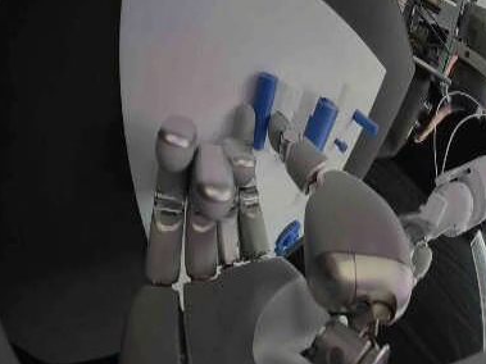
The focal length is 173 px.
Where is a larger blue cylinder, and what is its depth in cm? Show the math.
Pixel: (320, 122)
Opposite edges: (310, 119), (331, 128)
Span in pixels = √((331 - 310)² + (128 - 119)²) = 23 px
Real span ≈ 2.1 cm
Distance = focal length · real span / span in pixels = 173 · 2.1 / 23 = 15.8 cm
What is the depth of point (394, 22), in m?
0.207
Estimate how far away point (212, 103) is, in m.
0.107
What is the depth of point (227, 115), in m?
0.120
